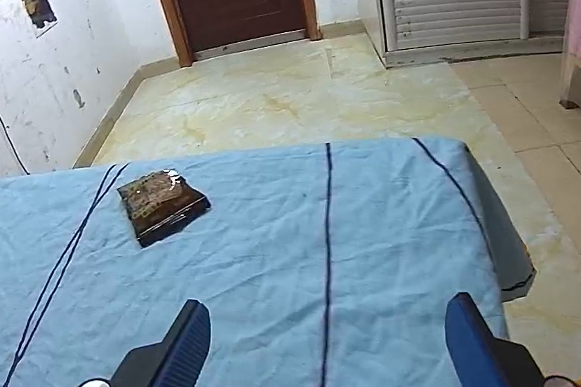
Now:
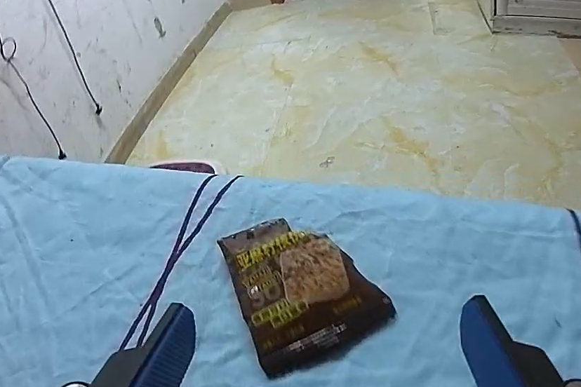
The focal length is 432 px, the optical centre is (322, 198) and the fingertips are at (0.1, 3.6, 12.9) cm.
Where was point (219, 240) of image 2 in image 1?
[119, 188]
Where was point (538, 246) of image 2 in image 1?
[297, 161]
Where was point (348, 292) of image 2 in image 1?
[180, 195]
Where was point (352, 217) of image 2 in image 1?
[192, 168]
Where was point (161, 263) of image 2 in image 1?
[84, 211]
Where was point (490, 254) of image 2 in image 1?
[269, 170]
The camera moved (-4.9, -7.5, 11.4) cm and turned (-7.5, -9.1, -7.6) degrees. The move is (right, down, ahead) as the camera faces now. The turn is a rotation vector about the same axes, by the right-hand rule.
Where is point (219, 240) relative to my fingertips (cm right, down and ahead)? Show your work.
In image 1: (119, 188)
Lens distortion: noticeable, but triangulation still works here
With the camera's turn undone = (119, 188) rotated by (7.5, 9.1, 7.6) degrees = (202, 112)
Disparity in y = 112 - 240 = -128 px
Pixels from centre = 112 - 198 = -86 px
Depth = (focal length × move down - pixels from centre × move ahead) / disparity = (432 × (-7.5) - (-86) × 11.4) / (-128) = (-3240 - (-980.4)) / (-128) = -2259.6 / (-128) = 17.7 cm
Right of the camera = (x - centre x) × depth / focal length = (219 - 322) × 17.7 / 432 = -4.2 cm
Down from the camera = (y - centre y) × depth / focal length = (240 - 198) × 17.7 / 432 = 1.7 cm
From the fingertips = (right, down, depth) - fingertips = (-4.2, 1.7, 17.7) - (0.1, 3.6, 12.9) = (-4.3, -1.9, 4.8) cm
Would the fingertips close on that exact spot? no
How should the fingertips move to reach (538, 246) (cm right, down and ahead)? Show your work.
In image 1: (297, 161)
Lens distortion: too large to triangulate
Depth ≈ 14.9 cm
Right of the camera ≈ 8.2 cm
Down from the camera ≈ 1.8 cm
From the fingertips = (right, down, depth) - fingertips = (8.2, 1.8, 14.9) - (0.1, 3.6, 12.9) = (8.1, -1.8, 2.0) cm
Would the fingertips close on that exact spot? no
